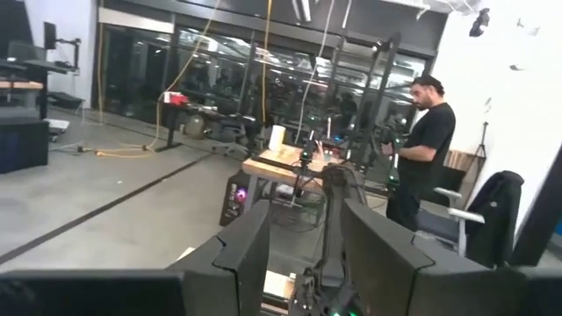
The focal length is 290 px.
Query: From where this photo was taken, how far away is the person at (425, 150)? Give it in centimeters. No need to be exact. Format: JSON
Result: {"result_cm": 202}
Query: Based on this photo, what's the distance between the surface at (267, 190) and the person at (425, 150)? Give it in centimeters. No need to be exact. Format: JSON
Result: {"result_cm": 150}
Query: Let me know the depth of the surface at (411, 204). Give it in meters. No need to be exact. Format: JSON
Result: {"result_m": 2.12}
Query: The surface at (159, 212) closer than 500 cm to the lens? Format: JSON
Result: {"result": true}
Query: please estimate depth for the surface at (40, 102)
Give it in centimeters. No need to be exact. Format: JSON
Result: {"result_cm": 307}
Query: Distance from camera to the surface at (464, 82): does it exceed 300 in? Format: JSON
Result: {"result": false}
